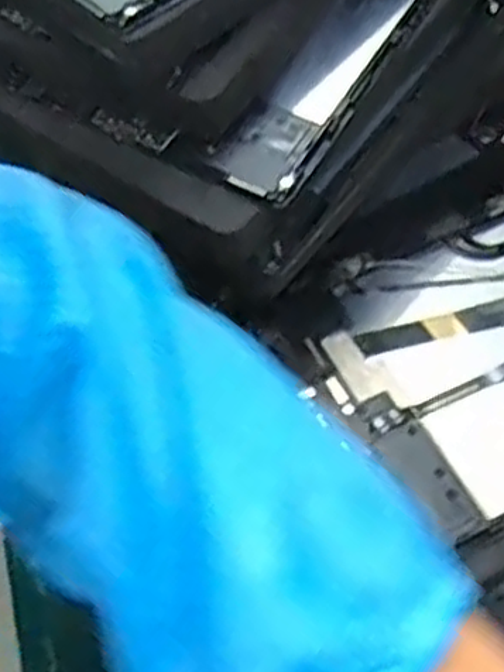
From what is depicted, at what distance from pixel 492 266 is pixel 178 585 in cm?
25.7

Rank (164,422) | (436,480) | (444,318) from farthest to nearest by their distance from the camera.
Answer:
1. (444,318)
2. (436,480)
3. (164,422)

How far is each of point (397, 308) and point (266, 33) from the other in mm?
147

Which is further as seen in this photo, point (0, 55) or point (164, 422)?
point (0, 55)

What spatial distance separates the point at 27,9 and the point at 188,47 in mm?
76

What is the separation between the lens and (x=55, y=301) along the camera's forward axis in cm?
25.2

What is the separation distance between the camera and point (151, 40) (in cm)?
32.9

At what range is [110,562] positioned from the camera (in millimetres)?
257

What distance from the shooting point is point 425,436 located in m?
0.392

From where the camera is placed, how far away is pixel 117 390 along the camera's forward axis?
24.8 cm

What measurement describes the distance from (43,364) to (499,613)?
0.230 metres

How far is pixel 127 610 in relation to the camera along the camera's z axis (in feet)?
0.848

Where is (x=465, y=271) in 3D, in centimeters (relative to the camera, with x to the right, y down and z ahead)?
(10.6, -3.2, 44.1)

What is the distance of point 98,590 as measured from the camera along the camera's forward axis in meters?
0.260

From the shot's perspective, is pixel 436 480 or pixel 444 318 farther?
pixel 444 318

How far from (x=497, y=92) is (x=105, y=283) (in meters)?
0.283

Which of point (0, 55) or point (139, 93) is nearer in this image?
point (139, 93)

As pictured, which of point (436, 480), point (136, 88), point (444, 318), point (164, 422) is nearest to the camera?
point (164, 422)

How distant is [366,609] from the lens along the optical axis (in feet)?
0.821

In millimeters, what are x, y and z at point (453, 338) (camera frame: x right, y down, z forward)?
(95, 1, 420)

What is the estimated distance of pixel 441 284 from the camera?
1.437ft

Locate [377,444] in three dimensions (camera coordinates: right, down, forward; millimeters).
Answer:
(54, 46, 389)
